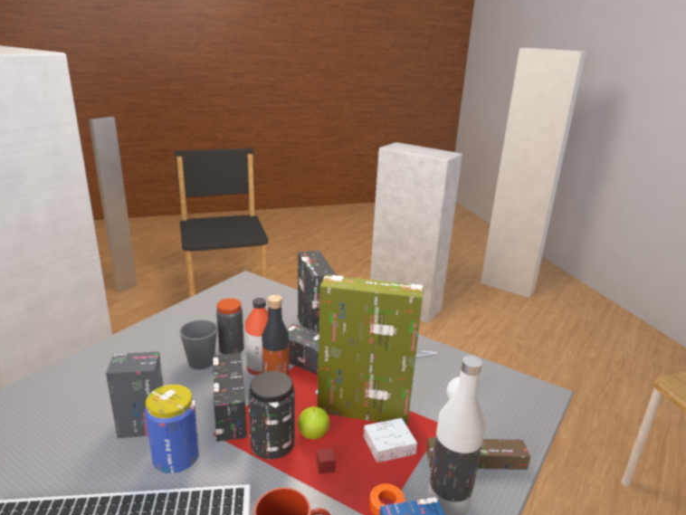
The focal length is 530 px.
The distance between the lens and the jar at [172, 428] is 0.9 m.
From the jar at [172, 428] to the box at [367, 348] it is 0.4 m.
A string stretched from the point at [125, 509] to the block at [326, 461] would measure 0.4 m.
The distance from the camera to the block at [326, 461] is 1.0 m.
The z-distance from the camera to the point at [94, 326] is 1.9 m.
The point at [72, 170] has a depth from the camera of 1.7 m.
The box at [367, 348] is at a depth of 1.1 m.
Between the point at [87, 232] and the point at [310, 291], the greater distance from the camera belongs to the point at [87, 232].
